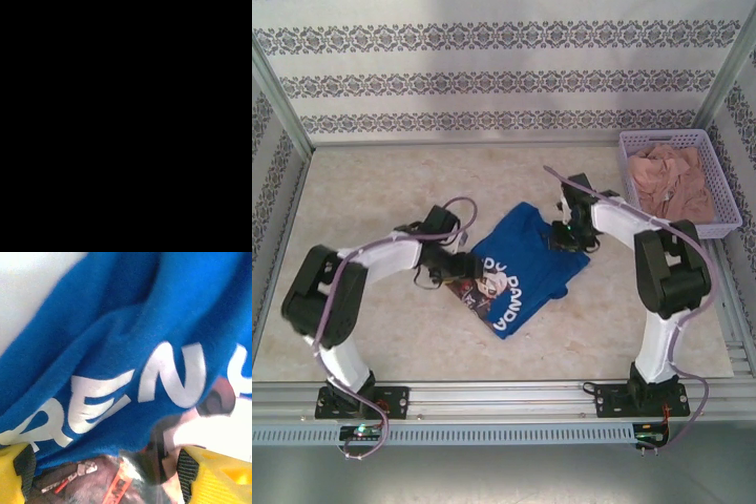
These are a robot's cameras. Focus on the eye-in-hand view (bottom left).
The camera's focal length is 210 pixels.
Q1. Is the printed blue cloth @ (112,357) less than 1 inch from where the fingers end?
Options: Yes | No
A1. No

